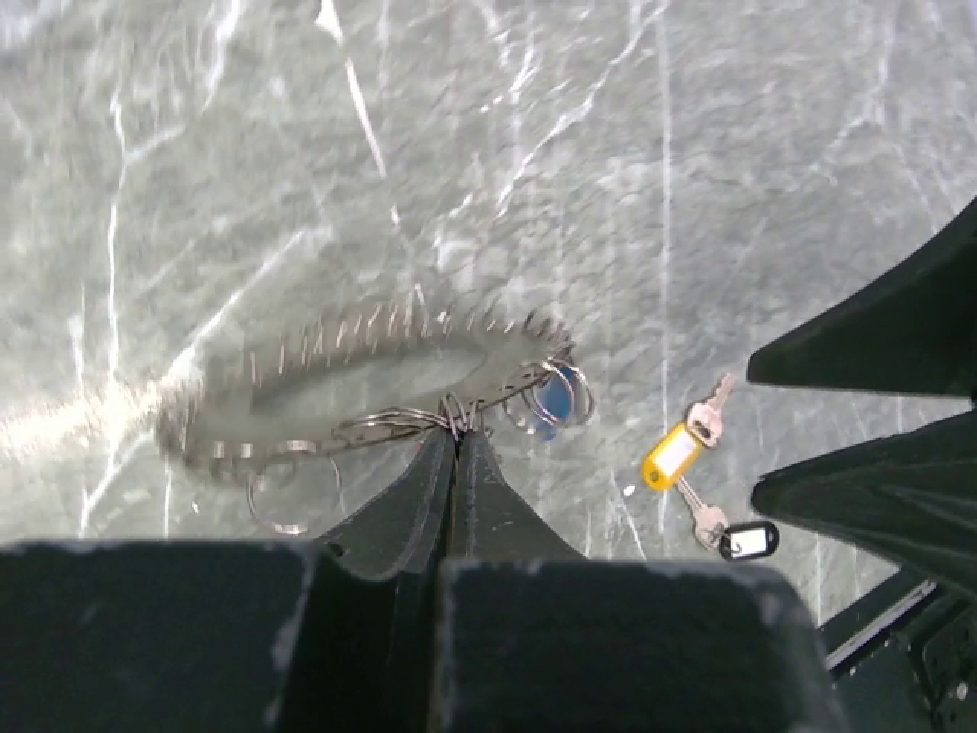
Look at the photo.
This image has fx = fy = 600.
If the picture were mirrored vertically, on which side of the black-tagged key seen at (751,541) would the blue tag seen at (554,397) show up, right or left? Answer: left
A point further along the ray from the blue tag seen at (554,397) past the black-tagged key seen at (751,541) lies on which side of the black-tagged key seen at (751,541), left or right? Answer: right
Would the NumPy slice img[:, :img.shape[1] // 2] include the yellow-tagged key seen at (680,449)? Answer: no
